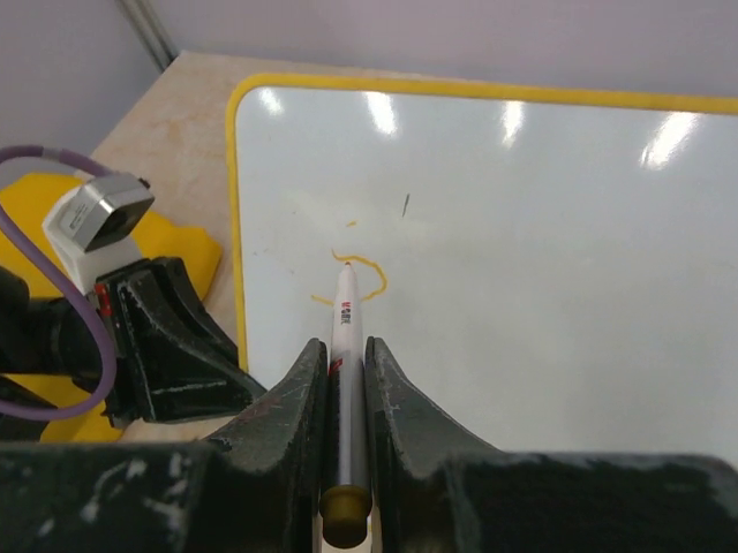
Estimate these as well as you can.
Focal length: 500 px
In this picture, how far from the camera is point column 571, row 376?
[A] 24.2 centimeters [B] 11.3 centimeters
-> A
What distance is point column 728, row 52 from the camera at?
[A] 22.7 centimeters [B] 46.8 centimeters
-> B
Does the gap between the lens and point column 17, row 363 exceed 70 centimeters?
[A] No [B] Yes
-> A
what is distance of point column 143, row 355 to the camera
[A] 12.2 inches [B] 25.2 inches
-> A
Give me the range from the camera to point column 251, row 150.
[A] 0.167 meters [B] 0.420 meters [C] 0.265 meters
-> C
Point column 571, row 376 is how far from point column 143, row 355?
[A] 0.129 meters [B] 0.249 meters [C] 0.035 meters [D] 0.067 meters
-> B
